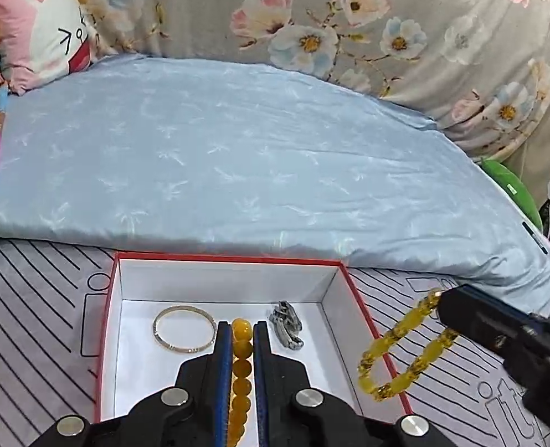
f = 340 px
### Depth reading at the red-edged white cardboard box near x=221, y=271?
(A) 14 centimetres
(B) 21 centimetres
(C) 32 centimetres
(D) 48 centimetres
(C)

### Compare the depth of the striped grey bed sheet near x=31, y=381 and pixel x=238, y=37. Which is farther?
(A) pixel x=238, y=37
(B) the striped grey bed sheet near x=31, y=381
(A)

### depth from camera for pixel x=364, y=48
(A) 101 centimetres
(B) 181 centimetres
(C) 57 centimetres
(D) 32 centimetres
(A)

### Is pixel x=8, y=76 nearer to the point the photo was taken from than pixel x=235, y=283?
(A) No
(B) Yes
(A)

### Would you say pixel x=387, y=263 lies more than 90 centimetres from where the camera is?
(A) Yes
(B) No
(B)

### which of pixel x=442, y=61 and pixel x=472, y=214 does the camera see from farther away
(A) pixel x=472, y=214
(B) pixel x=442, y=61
(B)

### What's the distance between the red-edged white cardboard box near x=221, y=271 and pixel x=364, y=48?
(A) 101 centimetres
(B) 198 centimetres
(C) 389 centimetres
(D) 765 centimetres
(A)

